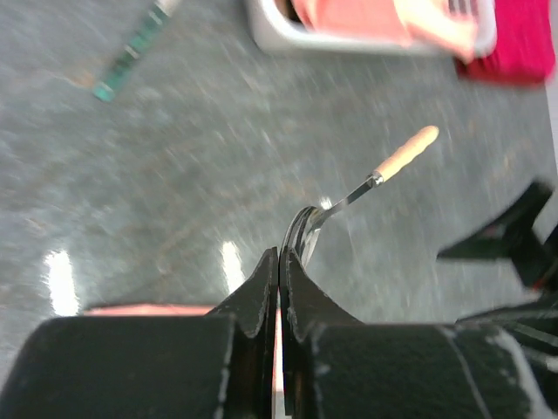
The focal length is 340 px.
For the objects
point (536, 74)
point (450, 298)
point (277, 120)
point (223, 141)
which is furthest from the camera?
point (536, 74)

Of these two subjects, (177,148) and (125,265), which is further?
(177,148)

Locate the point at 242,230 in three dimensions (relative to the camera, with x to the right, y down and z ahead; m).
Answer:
(-0.047, 0.022, 0.387)

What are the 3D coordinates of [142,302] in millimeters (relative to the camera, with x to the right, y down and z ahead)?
(-140, 91, 336)

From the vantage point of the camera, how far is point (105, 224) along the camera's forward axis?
324 mm

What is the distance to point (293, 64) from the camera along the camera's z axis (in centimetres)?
42.7

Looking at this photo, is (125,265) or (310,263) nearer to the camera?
(125,265)

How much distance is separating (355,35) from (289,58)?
105 mm

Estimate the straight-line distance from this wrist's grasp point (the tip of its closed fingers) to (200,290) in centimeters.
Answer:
24.0

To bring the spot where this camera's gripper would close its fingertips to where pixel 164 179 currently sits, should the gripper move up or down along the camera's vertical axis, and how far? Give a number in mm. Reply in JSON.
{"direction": "up", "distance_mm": 51}

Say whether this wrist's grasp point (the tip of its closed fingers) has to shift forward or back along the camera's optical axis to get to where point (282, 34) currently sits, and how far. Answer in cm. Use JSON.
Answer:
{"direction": "forward", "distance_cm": 15.6}

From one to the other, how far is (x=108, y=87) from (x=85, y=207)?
118 mm

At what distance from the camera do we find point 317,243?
431mm

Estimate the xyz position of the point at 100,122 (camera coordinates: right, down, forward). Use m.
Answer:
(-0.176, -0.085, 0.326)

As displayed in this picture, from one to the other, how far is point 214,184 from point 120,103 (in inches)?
4.80

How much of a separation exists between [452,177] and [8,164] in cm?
57.6

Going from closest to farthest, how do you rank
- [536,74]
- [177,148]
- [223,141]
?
[177,148] < [223,141] < [536,74]

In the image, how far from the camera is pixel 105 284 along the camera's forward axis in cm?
32.2

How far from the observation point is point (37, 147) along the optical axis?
0.302m

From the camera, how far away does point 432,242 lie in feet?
1.731

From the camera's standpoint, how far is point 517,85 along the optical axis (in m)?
0.651

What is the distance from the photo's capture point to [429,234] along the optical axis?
1.723 feet

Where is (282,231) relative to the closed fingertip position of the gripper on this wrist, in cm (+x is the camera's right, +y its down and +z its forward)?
(0.0, 0.6, 26.1)

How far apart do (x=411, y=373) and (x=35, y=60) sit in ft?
1.283

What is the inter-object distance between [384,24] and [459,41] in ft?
0.333

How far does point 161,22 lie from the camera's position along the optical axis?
0.354 metres

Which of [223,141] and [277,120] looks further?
[277,120]
